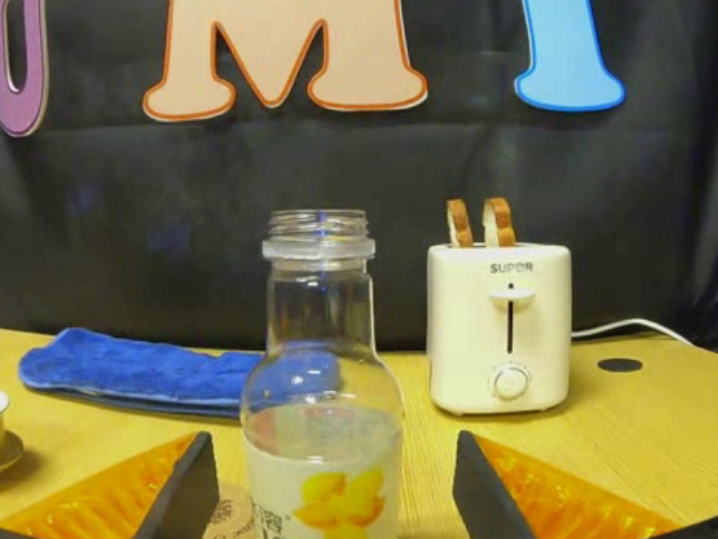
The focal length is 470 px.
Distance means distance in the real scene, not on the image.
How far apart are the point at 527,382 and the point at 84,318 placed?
0.61 m

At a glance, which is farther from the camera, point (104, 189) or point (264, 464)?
point (104, 189)

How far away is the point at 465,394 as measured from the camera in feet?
1.31

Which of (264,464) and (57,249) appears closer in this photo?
(264,464)

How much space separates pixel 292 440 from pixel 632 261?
2.059 feet

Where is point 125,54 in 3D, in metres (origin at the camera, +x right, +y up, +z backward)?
(-0.314, 0.326, -0.505)

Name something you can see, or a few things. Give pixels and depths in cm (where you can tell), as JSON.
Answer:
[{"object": "water bottle", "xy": [325, 431]}, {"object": "toaster", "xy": [497, 326], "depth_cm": 39.3}]

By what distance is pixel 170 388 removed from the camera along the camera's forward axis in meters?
0.39

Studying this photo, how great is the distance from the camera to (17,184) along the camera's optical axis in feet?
1.80

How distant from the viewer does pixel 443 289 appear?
407mm

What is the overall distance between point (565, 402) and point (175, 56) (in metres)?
0.65

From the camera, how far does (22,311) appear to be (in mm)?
605

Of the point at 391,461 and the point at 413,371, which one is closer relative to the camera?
the point at 391,461

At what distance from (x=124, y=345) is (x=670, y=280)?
778 millimetres

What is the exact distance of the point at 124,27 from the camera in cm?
49.1

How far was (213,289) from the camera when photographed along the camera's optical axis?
0.61 metres

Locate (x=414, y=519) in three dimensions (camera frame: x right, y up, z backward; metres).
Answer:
(0.035, -0.171, -0.240)

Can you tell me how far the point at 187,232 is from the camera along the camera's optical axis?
1.918 ft
